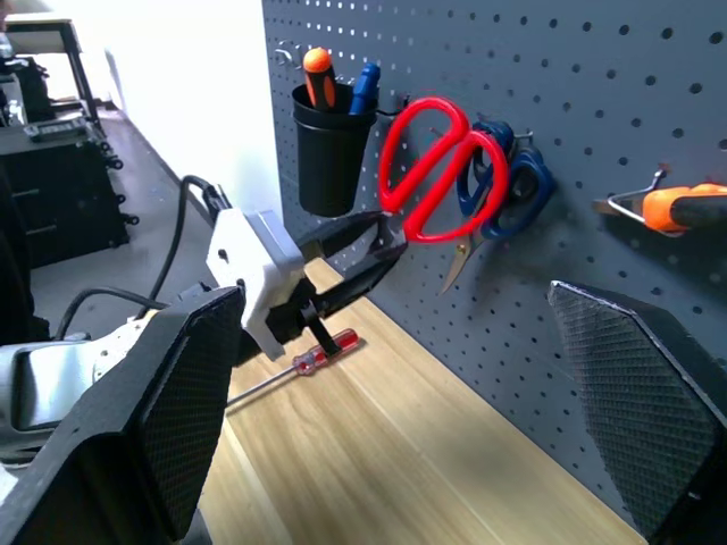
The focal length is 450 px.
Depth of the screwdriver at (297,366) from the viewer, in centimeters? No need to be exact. 52 cm
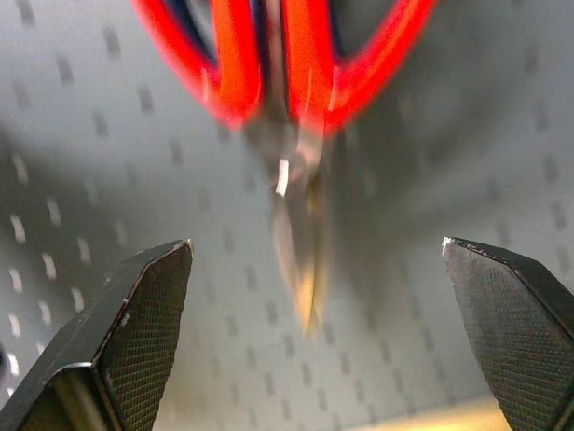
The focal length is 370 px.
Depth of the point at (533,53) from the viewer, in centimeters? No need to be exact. 13 cm
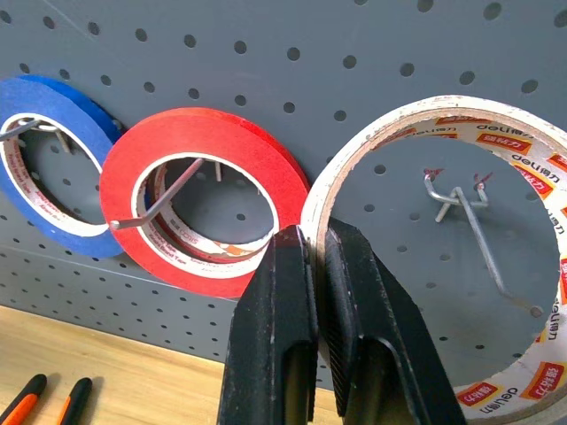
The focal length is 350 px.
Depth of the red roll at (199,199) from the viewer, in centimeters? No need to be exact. 22 cm
